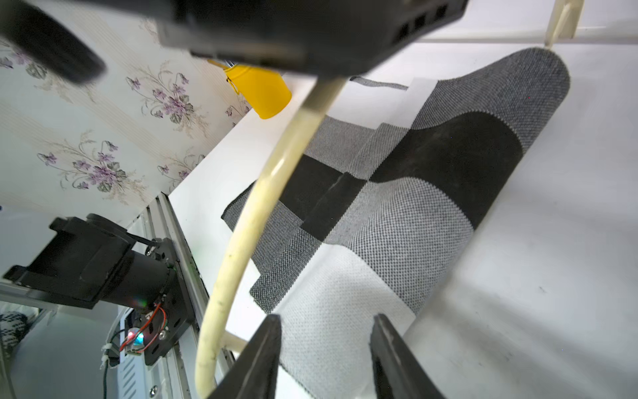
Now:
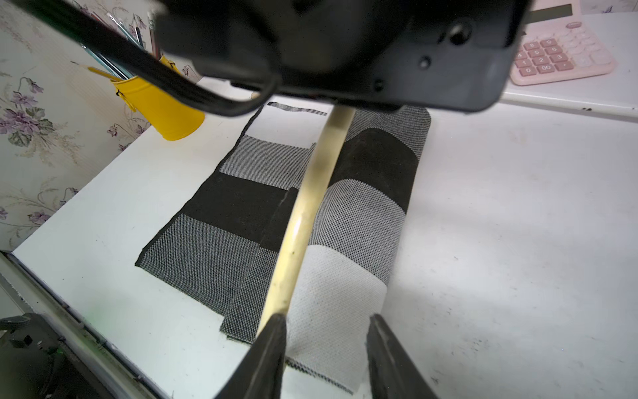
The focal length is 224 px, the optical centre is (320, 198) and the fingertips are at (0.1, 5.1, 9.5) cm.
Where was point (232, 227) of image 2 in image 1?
[289, 202]
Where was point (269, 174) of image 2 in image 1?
[332, 155]
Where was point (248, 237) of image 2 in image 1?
[298, 215]
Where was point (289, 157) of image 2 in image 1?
[355, 138]
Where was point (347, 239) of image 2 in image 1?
[374, 245]
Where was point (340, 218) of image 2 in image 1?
[374, 220]
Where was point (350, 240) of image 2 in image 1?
[378, 247]
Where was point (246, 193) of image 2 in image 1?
[308, 172]
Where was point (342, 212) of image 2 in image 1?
[379, 213]
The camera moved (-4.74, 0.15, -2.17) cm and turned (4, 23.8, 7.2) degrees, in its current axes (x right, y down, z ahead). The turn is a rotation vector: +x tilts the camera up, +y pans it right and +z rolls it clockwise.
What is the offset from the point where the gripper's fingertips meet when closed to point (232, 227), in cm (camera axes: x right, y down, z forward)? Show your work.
In image 1: (289, 202)
Lens distortion: small
Without the rotation = (289, 202) rotated by (-4, -23.8, -7.2) degrees = (184, 231)
Disparity in x = 184 - 232 = -48 px
Pixels from centre = 184 - 320 = -136 px
Depth = (focal length × move right - pixels from centre × move ahead) / disparity = (224 × (-4.74) - (-136) × (-2.17)) / (-48) = (-1061.76 - 295.12) / (-48) = -1356.88 / (-48) = 28.3 cm
Right of the camera ≈ -11.2 cm
Down from the camera ≈ 3.4 cm
From the fingertips = (right, down, depth) - fingertips = (-11.2, 3.4, 28.3) - (0.1, 5.1, 9.5) = (-11.3, -1.7, 18.8) cm
Is that point where the fingertips would close? no
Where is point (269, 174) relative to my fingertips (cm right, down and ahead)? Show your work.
In image 1: (332, 155)
Lens distortion: small
Without the rotation = (332, 155) rotated by (-4, -23.8, -7.2) degrees = (231, 174)
Disparity in x = 231 - 269 = -38 px
Pixels from centre = 231 - 320 = -89 px
Depth = (focal length × move right - pixels from centre × move ahead) / disparity = (224 × (-4.74) - (-89) × (-2.17)) / (-38) = (-1061.76 - 193.13) / (-38) = -1254.89 / (-38) = 33.0 cm
Right of the camera ≈ -7.5 cm
Down from the camera ≈ -3.3 cm
From the fingertips = (right, down, depth) - fingertips = (-7.5, -3.3, 33.0) - (0.1, 5.1, 9.5) = (-7.6, -8.4, 23.5) cm
Is that point where the fingertips would close? no
